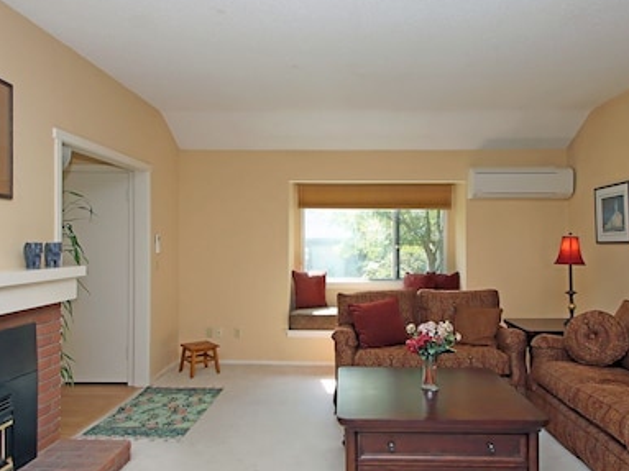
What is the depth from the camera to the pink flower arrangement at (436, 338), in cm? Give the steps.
Edges: (405, 340), (460, 339)
Real size across the view ≈ 30.9 cm
Size in pixels = √((460 − 405)² + (340 − 339)²) = 55 px
Focal length ≈ 530 px
Distance from the camera = focal length × real size ÷ size in pixels = 530 × 30.9 ÷ 55 = 297.8 cm
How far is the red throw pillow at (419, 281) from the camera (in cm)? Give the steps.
Edges: (403, 281), (435, 281)
Real size across the view ≈ 37.2 cm
Size in pixels = 435 − 403 = 32 px
Distance from the camera = focal length × real size ÷ size in pixels = 530 × 37.2 ÷ 32 = 616.1 cm
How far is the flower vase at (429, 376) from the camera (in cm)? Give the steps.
Edges: (429, 356), (429, 391)
Real size across the view ≈ 20.0 cm
Size in pixels = 391 − 356 = 35 px
Distance from the camera = focal length × real size ÷ size in pixels = 530 × 20.0 ÷ 35 = 302.9 cm
